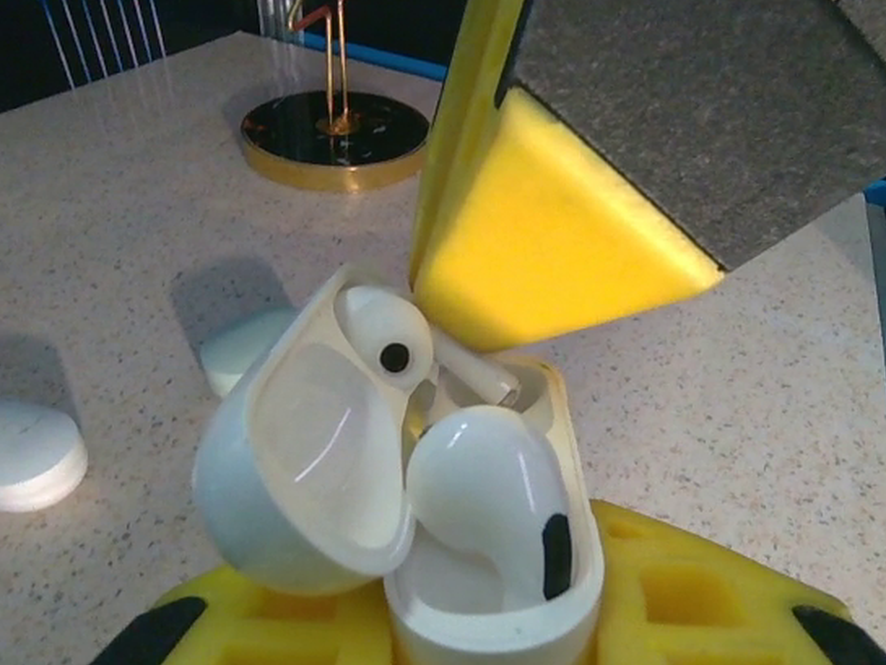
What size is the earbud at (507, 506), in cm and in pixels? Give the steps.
Real size ≈ 1.9 cm
Opposite edges: (431, 427), (571, 573)
Apparent size = √((571 − 431)² + (573 − 427)²) = 202 px
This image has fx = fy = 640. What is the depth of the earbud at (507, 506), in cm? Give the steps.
Depth = focal length × real size ÷ apparent size = 640 × 1.9 ÷ 202 = 6.0 cm
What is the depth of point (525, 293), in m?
0.076
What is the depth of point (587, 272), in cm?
7.0
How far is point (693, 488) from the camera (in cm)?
30.1
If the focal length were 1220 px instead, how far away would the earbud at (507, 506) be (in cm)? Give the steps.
Depth = focal length × real size ÷ apparent size = 1220 × 1.9 ÷ 202 = 11.5 cm
